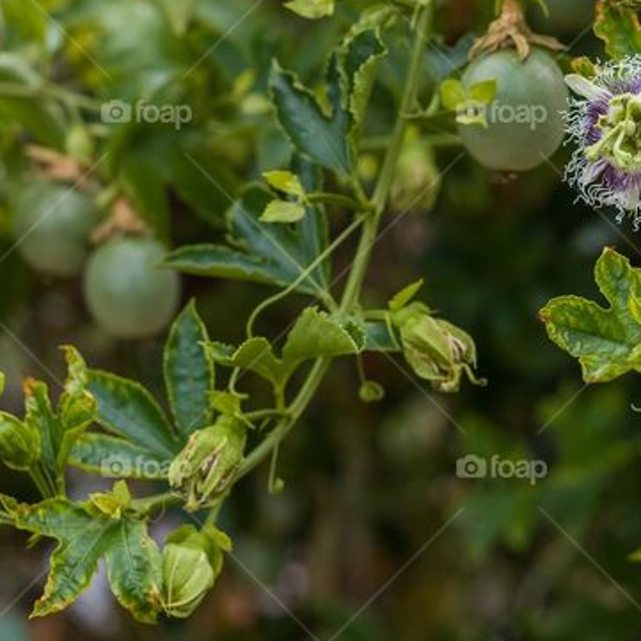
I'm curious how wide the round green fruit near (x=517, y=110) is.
1.7 inches
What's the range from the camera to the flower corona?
31.3 inches
